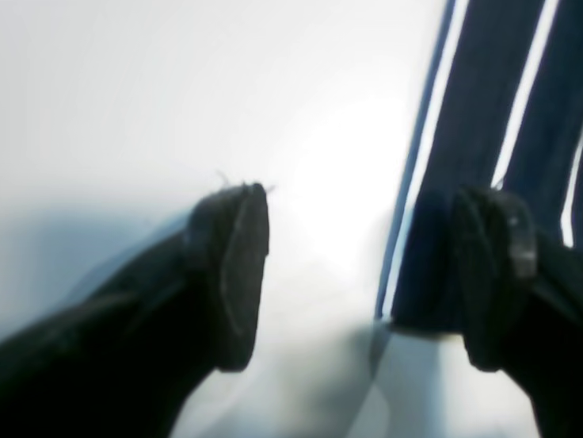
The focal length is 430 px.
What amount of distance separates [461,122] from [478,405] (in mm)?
88

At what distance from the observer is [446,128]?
5.00 inches

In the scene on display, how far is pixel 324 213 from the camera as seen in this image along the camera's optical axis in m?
0.128

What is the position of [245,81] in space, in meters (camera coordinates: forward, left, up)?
(0.130, 0.012, 0.039)

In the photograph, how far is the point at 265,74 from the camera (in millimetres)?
130

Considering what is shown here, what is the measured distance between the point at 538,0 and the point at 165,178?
0.411 feet

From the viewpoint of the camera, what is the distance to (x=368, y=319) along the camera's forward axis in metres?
0.125

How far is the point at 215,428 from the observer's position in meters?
0.125

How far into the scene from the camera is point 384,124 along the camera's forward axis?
128mm

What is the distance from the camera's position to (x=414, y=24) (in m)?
0.129

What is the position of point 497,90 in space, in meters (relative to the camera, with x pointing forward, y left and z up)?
(0.127, -0.064, 0.040)

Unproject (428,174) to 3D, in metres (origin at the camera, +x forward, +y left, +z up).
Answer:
(0.126, -0.042, 0.013)

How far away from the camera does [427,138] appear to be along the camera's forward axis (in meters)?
0.127

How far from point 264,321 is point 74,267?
0.053m

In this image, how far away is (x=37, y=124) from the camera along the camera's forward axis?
130 mm

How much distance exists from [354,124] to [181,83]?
50 millimetres

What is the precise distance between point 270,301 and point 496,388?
7.5 cm
